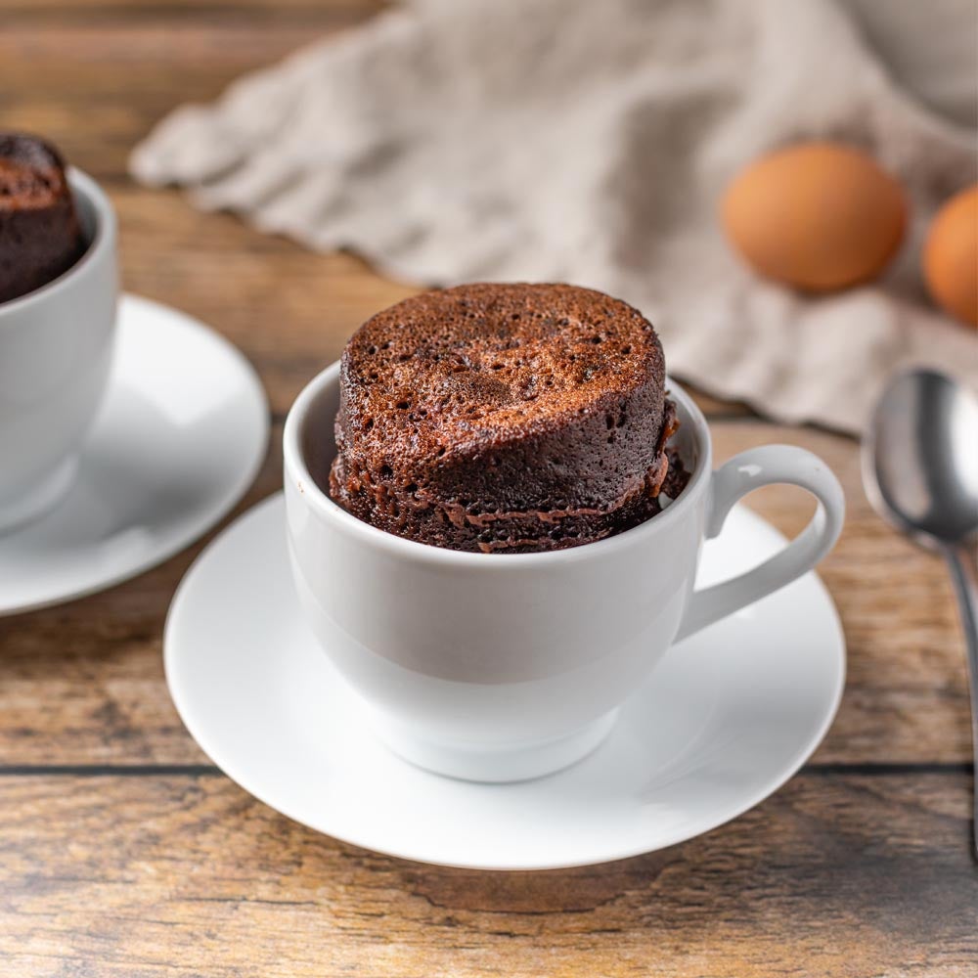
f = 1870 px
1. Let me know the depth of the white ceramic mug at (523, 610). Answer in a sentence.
In camera coordinates, the white ceramic mug at (523, 610) has a depth of 35.9 cm.
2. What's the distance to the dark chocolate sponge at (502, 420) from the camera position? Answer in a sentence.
In this image, the depth of the dark chocolate sponge at (502, 420) is roughly 35.9 cm.
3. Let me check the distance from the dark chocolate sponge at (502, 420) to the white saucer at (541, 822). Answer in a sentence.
The estimated distance from the white saucer at (541, 822) to the dark chocolate sponge at (502, 420) is 8.3 cm.
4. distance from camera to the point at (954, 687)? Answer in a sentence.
Measured from the camera, the point at (954, 687) is 44.5 cm away.
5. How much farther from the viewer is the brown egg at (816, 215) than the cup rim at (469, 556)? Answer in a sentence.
The offset in depth of the brown egg at (816, 215) relative to the cup rim at (469, 556) is 24.4 cm.
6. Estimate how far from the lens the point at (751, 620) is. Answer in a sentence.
The distance from the camera to the point at (751, 620) is 43.0 cm.
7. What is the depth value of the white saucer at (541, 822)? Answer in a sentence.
The distance between the camera and the white saucer at (541, 822) comes out to 37.7 cm.
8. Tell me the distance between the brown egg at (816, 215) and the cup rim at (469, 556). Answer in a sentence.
Taking depth into account, the brown egg at (816, 215) and the cup rim at (469, 556) are 28.5 cm apart.
